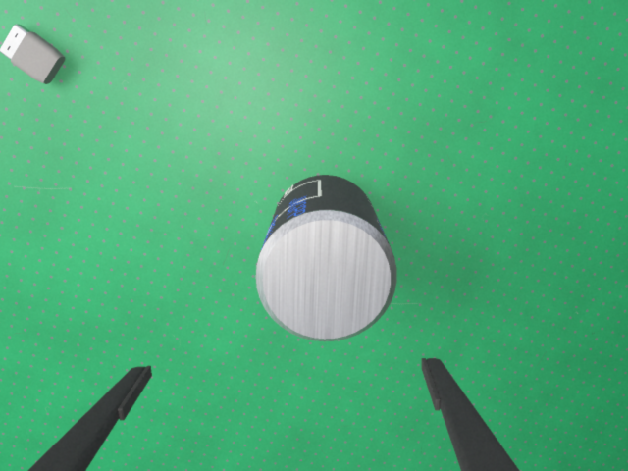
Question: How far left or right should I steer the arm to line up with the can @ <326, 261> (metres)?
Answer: right: 0.014 m

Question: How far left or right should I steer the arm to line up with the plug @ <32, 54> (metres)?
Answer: left: 0.169 m

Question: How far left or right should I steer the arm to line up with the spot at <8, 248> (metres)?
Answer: left: 0.216 m

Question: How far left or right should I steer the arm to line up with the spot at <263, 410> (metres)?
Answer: left: 0.041 m

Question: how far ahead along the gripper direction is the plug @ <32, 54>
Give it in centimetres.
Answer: about 16.5 cm

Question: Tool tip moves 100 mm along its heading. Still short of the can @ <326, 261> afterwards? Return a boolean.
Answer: false

